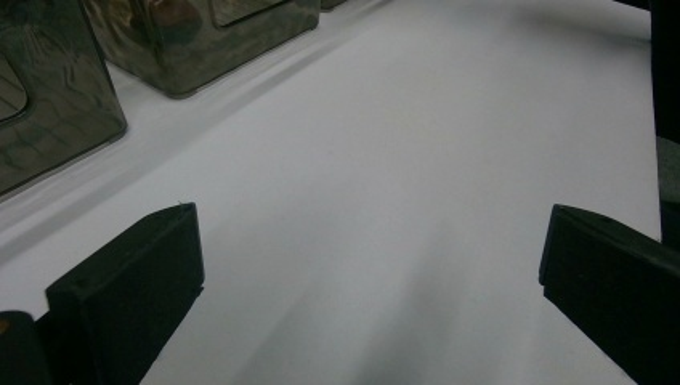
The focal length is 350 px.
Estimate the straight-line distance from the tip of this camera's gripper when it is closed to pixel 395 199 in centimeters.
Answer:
6.9

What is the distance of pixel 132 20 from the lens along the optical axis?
0.587ft

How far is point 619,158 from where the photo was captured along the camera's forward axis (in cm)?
22.7

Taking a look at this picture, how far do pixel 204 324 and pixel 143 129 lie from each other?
121mm

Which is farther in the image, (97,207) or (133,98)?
(133,98)

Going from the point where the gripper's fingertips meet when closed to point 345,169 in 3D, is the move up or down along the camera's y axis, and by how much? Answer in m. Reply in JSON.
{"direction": "up", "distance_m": 0.020}

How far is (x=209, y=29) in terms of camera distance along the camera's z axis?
199 millimetres

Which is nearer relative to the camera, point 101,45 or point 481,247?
point 481,247

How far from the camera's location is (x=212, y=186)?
0.561ft

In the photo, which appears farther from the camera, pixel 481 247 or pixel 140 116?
pixel 140 116

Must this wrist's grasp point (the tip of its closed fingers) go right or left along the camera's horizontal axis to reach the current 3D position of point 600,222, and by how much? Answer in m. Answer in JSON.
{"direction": "right", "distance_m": 0.047}

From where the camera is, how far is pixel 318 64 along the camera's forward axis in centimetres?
25.9

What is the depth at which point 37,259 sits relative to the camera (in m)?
0.136

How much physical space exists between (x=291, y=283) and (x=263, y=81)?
0.151 metres

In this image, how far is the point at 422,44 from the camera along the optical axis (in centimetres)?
30.1

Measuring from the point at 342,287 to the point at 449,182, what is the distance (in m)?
0.090

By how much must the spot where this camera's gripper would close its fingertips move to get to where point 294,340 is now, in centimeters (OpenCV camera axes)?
(-2.7, 4.7, 1.4)

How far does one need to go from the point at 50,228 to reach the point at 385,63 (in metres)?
0.233

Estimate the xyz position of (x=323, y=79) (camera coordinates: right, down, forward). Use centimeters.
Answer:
(-1.2, -8.1, 24.7)

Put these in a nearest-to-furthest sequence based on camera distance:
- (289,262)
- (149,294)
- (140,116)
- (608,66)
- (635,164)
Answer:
1. (149,294)
2. (289,262)
3. (140,116)
4. (635,164)
5. (608,66)

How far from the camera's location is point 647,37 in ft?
1.207

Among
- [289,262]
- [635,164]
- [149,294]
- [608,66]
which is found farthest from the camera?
[608,66]

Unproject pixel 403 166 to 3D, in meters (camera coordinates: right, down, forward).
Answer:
(0.036, -0.015, 0.198)

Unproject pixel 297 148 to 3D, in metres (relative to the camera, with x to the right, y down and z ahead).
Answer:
(-0.024, -0.025, 0.196)

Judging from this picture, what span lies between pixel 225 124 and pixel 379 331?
142mm

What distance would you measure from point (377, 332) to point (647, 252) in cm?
9.2

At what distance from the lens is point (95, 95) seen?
0.161m
